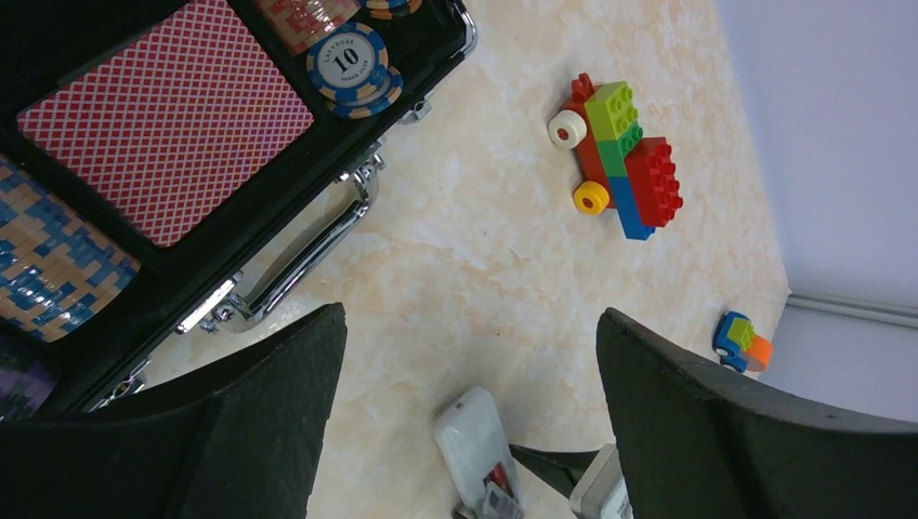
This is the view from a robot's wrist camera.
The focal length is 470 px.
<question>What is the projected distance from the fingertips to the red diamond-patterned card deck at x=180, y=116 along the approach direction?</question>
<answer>The approach-axis offset between the TCP and the red diamond-patterned card deck at x=180, y=116 is 8 cm.</answer>
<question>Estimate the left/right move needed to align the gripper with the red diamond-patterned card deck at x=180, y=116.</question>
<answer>The TCP must translate sideways to align with the red diamond-patterned card deck at x=180, y=116, by 11 cm left.</answer>
